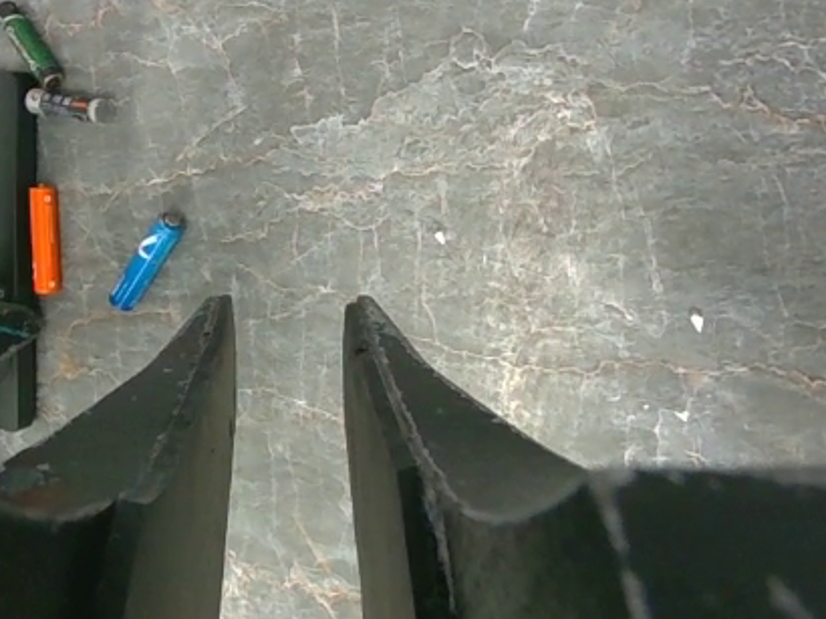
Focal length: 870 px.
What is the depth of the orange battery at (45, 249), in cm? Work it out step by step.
Actual span ≈ 4.4 cm
Endpoints: (42, 186), (48, 294)
Apparent span = sqrt((48 - 42)^2 + (294 - 186)^2) = 108 px
Distance from the camera = focal length * actual span / apparent span = 870 * 4.4 / 108 = 35.4 cm
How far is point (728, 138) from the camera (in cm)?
20.6
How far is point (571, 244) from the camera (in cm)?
23.0
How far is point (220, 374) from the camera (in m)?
0.112
